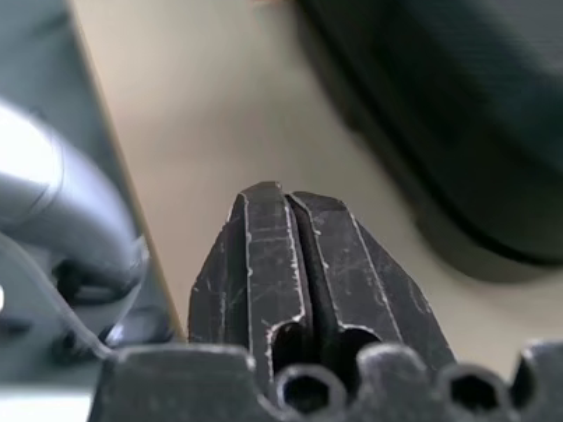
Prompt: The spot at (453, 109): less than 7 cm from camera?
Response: nope

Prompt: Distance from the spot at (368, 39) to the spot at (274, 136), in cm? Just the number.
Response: 4.8

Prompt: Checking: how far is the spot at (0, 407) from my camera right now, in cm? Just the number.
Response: 28.6

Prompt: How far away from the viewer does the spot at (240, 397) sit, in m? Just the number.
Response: 0.051

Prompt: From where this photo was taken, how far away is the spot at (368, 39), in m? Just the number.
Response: 0.145

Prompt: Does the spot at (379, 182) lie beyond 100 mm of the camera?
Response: yep

